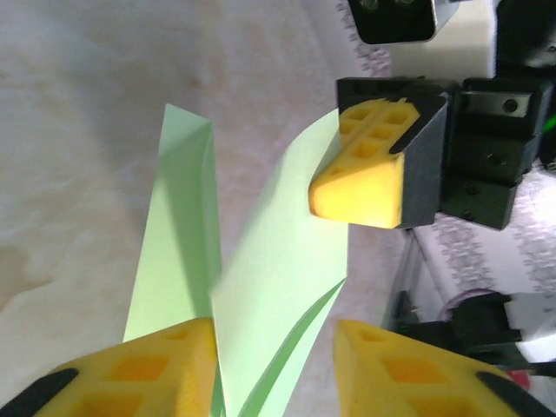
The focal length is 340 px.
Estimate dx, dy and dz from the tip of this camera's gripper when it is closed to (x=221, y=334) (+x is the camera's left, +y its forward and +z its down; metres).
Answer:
(0.016, 0.011, 0.003)

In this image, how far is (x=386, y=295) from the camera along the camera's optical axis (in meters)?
0.50

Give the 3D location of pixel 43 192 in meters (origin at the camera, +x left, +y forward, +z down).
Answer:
(0.120, 0.178, -0.010)

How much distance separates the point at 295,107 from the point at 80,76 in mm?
286

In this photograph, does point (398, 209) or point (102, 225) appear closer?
point (398, 209)

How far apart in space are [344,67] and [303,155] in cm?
61.0

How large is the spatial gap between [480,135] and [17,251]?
22.6 cm

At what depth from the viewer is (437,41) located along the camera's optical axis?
0.17 metres

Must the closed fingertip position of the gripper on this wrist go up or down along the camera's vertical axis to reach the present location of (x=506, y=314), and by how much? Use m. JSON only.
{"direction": "down", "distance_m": 0.084}

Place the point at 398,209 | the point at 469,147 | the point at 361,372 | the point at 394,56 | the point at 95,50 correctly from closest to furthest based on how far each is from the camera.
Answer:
the point at 361,372
the point at 398,209
the point at 469,147
the point at 394,56
the point at 95,50

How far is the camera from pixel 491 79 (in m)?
0.16

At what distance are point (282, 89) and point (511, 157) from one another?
1.083ft

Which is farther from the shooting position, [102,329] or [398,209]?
[102,329]

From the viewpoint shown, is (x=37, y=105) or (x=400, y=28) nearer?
(x=400, y=28)

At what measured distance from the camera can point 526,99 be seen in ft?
0.47

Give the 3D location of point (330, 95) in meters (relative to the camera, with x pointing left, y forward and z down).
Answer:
(-0.098, 0.574, -0.194)

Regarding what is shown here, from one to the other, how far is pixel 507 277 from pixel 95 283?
761 mm

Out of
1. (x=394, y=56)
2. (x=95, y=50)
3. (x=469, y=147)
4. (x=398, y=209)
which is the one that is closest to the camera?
(x=398, y=209)

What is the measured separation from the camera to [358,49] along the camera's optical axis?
2.127ft

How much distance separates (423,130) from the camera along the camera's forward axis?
0.14 metres

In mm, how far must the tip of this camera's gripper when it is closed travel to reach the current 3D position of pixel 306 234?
59

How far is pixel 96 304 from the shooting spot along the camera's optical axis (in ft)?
0.60

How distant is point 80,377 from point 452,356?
73 millimetres

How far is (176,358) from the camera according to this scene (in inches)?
2.74

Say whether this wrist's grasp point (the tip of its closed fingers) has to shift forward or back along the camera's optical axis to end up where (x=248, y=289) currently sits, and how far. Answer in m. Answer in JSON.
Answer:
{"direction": "forward", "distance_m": 0.024}

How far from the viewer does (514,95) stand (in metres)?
0.15

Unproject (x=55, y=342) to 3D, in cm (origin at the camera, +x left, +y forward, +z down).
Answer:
(10.4, 16.2, 6.3)
